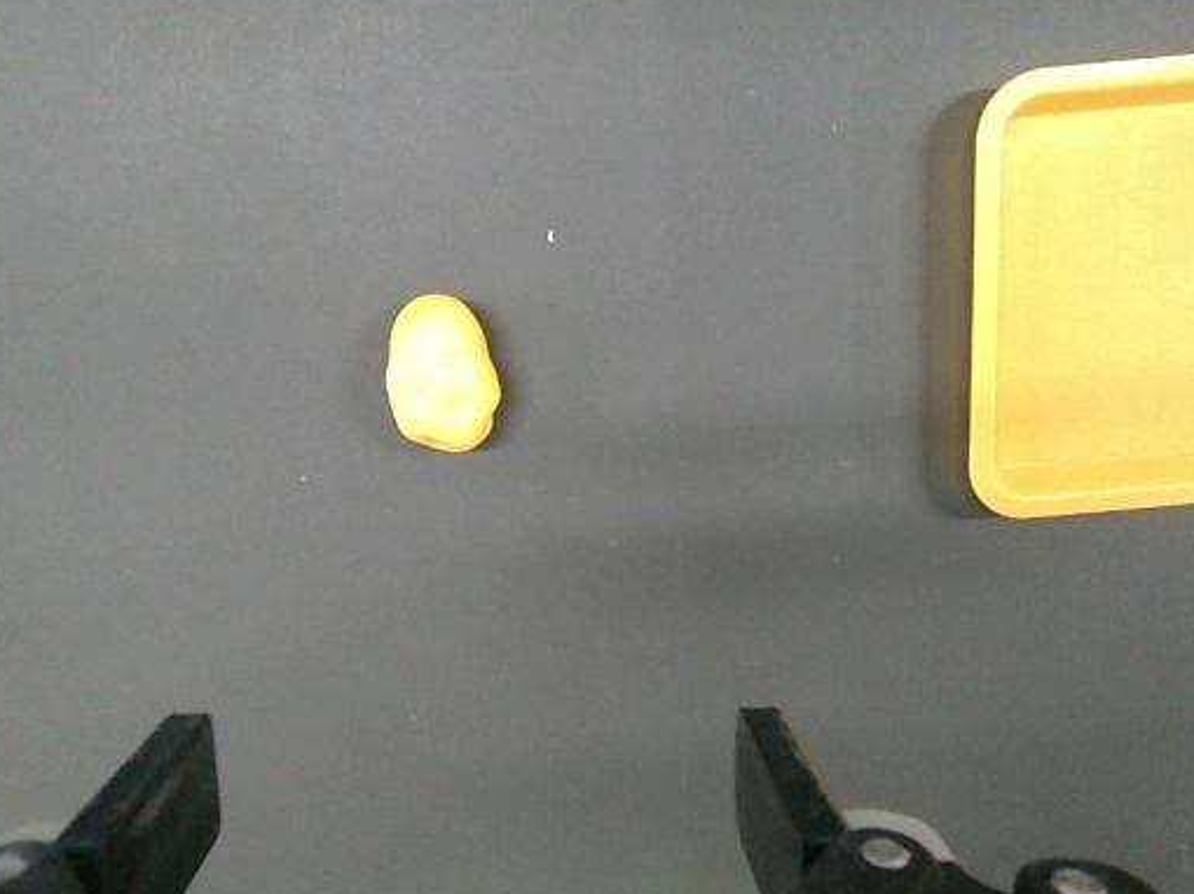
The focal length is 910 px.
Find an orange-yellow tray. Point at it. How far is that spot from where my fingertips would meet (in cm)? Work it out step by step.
Where the fingertips would meet: at (479, 771), depth ≈ 16.4 cm
Orange-yellow tray: at (1124, 300), depth ≈ 55.0 cm
Ahead = object depth - fingertip depth = 55.0 - 16.4 = 38.6 cm
Right of the fingertips ≈ 37.0 cm
Down from the fingertips ≈ -14.1 cm
Total distance = √(ahead² + right² + down²) = √(38.6² + 37.0² + (-14.1)²) = 55.3 cm
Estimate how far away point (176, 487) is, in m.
0.581
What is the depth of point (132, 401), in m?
0.568
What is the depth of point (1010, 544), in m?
0.590
